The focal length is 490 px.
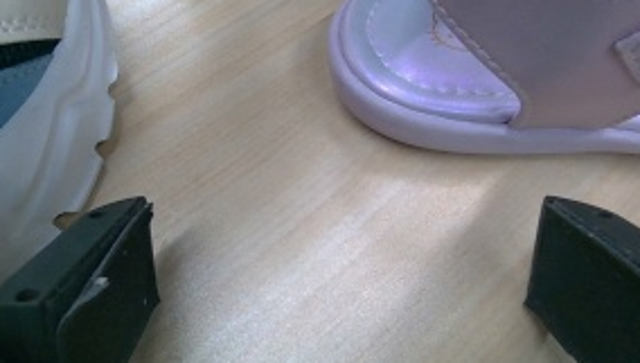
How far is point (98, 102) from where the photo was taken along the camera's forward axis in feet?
0.374

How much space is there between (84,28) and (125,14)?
38 millimetres

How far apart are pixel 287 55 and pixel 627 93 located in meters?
0.083

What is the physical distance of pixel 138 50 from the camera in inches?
5.39

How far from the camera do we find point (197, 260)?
106mm

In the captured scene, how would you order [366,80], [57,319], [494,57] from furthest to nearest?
[366,80]
[494,57]
[57,319]

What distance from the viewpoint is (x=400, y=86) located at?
12.0cm

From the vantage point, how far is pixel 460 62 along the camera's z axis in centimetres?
12.5

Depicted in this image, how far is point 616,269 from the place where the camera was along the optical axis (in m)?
0.072

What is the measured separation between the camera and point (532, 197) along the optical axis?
11.9cm

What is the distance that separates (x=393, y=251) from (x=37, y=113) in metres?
0.080

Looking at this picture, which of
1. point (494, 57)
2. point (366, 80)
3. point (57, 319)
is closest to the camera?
point (57, 319)

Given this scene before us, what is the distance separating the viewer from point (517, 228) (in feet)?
0.380

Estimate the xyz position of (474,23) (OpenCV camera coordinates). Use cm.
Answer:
(2.7, -2.7, 8.7)

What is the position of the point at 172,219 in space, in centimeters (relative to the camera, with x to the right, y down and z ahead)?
(-3.4, 0.9, 11.1)

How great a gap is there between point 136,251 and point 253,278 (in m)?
0.031

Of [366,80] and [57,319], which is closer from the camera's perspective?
[57,319]

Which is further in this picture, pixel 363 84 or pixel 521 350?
pixel 363 84

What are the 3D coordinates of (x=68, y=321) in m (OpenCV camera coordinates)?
(-0.032, 0.018, 0.060)

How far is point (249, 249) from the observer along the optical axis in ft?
0.354

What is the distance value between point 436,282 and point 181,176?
0.209 ft

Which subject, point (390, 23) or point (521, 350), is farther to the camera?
point (390, 23)

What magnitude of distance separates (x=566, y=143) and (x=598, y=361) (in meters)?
0.060
